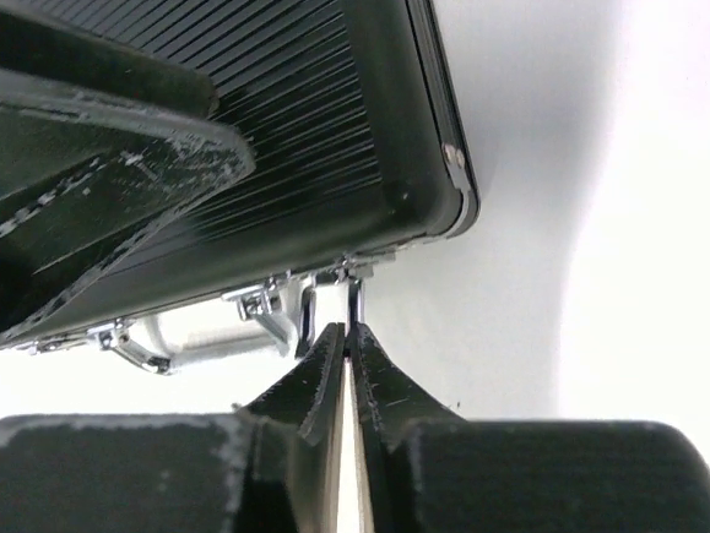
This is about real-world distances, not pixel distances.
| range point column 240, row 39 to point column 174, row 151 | 6.0 cm |
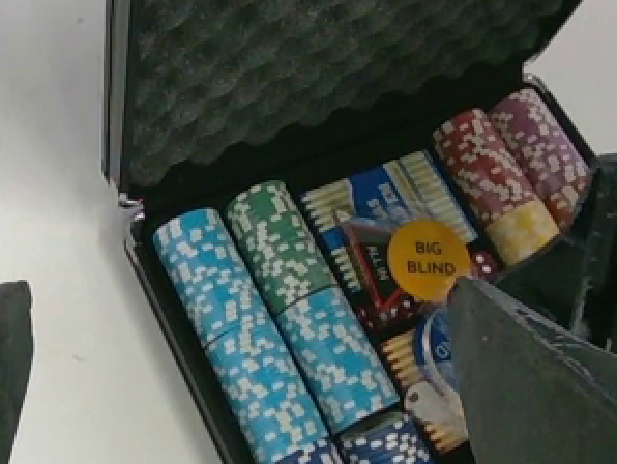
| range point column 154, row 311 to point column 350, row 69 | 17.0 cm |
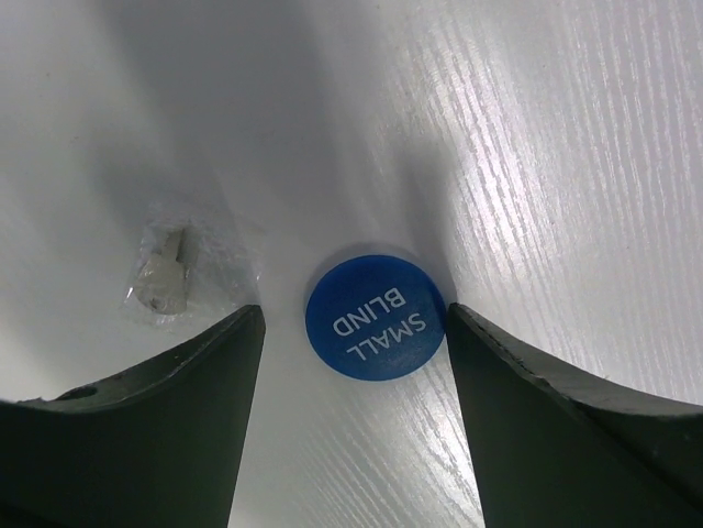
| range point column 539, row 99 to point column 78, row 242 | 15.1 cm |
